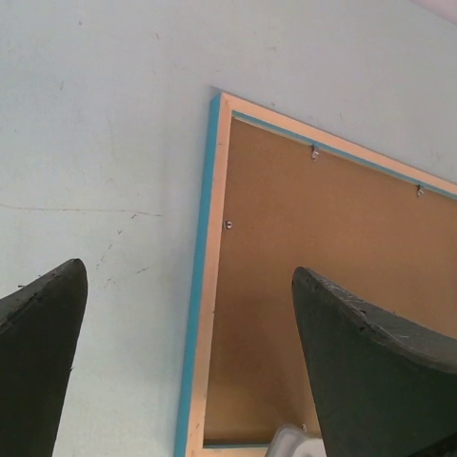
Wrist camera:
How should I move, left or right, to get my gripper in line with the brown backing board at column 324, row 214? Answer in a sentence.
Measured against the claw, the brown backing board at column 324, row 214 lies right.
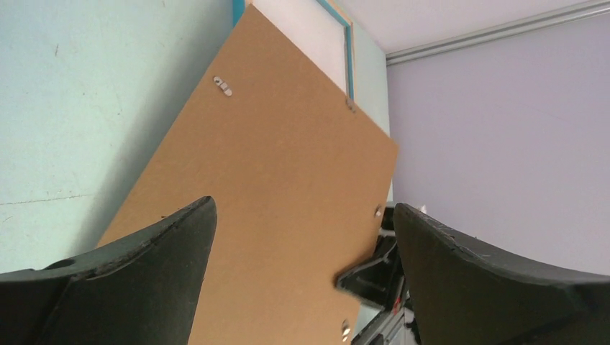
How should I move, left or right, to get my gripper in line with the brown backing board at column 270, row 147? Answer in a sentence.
Measured against the claw, the brown backing board at column 270, row 147 lies left.
